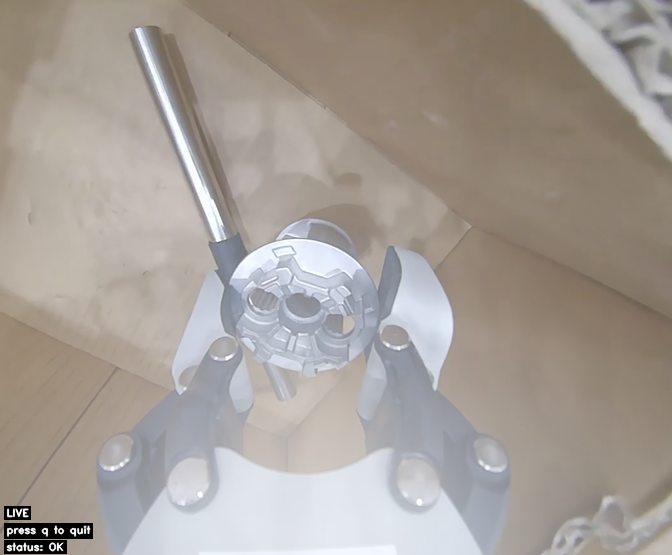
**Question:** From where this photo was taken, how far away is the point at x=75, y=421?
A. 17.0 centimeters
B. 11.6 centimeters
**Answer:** A

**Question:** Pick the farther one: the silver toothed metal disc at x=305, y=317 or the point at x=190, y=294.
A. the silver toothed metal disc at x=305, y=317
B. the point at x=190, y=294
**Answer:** B

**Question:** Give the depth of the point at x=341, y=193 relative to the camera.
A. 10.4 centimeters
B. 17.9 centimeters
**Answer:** B

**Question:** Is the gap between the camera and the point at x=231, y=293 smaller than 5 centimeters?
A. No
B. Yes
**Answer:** A

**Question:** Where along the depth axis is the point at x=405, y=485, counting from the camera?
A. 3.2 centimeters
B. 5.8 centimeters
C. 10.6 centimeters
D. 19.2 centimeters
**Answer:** B

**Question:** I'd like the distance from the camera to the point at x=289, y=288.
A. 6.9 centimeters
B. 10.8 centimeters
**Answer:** B

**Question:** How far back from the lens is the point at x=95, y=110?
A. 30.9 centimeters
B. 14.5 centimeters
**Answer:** B

